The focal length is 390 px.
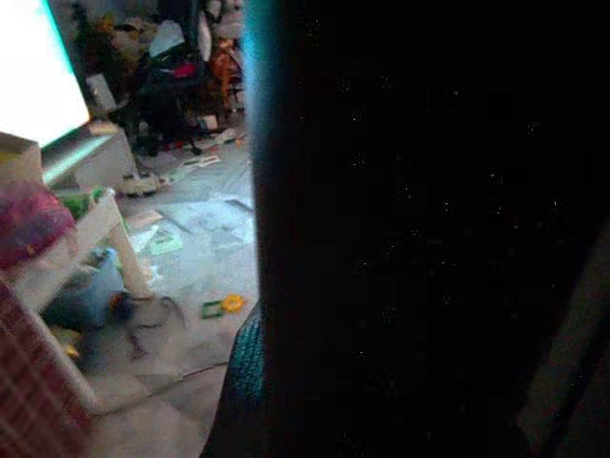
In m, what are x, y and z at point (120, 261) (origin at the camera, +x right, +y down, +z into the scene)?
(-0.594, 0.121, 1.239)

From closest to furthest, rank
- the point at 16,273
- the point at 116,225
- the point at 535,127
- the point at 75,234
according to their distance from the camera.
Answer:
the point at 535,127, the point at 16,273, the point at 75,234, the point at 116,225

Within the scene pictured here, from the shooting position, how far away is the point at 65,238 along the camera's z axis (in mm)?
932

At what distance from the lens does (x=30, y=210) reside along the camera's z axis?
86.7 cm

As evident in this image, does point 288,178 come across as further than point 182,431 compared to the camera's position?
No

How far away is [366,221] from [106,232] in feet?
3.947

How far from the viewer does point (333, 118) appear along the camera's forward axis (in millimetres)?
53

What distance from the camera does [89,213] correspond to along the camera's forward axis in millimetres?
1035

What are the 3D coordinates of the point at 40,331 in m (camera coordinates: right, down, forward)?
(-0.550, 0.223, 0.801)

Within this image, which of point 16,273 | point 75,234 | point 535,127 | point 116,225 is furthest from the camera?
point 116,225

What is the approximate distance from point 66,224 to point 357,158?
1069mm

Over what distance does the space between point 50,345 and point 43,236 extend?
24.7 centimetres

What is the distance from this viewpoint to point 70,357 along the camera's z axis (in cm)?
102.4

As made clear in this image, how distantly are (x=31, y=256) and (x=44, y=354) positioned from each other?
22.0 cm

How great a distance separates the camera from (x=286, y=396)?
6.3 cm

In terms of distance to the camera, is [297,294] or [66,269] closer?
[297,294]

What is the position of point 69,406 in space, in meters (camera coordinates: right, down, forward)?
(-0.518, 0.400, 0.846)

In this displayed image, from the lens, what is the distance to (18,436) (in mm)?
717

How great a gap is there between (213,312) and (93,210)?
0.466m

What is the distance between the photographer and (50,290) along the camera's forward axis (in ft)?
2.871

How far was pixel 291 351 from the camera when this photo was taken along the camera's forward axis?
61 millimetres

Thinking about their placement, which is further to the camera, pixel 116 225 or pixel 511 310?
pixel 116 225
